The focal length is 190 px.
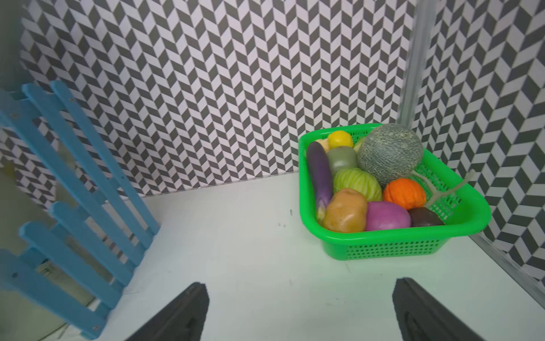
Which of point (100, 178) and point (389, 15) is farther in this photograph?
point (389, 15)

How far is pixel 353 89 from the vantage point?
49.1cm

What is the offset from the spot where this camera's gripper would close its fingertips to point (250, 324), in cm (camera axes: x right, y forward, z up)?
(-5.0, 17.4, -14.3)

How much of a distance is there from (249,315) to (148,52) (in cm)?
52.6

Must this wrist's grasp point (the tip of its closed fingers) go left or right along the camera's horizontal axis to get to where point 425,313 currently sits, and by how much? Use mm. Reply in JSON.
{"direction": "right", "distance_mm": 47}

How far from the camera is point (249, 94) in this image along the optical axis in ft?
1.57

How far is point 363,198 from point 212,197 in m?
0.38

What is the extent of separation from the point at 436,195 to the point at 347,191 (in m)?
0.15

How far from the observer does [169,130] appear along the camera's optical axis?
0.51m

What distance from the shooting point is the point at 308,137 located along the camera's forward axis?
1.704 feet

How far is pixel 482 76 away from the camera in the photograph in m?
0.33

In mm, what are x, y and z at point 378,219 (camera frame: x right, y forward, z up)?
(148, 295, -62)

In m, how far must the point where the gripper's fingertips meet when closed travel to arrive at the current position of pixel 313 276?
0.25

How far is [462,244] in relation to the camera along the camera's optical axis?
12.90 inches

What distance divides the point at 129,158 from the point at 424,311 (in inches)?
26.03

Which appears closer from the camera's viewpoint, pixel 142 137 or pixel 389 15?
pixel 389 15

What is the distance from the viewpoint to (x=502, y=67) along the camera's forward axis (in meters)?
0.30

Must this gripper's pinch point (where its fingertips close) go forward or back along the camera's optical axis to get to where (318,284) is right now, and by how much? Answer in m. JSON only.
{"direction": "forward", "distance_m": 0.207}

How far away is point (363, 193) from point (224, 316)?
290mm

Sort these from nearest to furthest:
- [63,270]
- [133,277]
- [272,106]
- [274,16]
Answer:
[63,270] < [133,277] < [274,16] < [272,106]

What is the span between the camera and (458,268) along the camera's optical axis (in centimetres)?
29.8

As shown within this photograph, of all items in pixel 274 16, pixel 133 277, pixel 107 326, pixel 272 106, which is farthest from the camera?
pixel 272 106

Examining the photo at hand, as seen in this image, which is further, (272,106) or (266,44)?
(272,106)

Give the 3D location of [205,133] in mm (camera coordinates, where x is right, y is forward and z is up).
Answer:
(-210, 520, 108)

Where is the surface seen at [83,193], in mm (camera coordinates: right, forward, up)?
(-301, 288, -25)

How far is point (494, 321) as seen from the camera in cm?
24.1

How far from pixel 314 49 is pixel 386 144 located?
267mm
